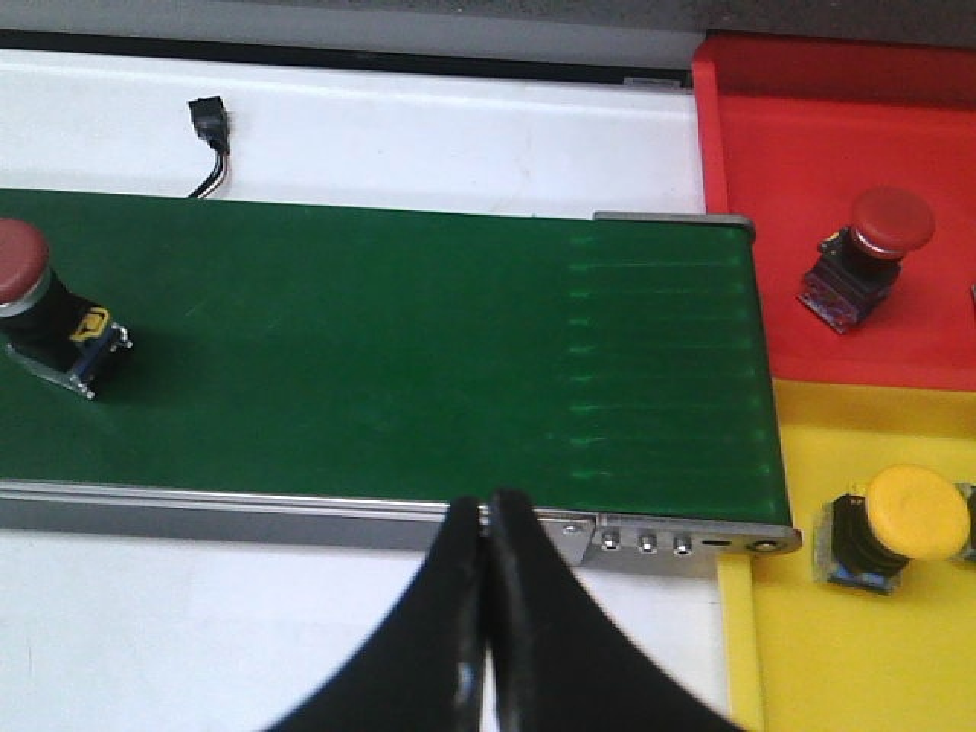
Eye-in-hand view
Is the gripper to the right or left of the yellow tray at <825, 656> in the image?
left
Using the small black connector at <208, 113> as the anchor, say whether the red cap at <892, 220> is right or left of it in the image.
right
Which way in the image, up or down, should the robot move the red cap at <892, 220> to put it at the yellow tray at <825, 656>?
down
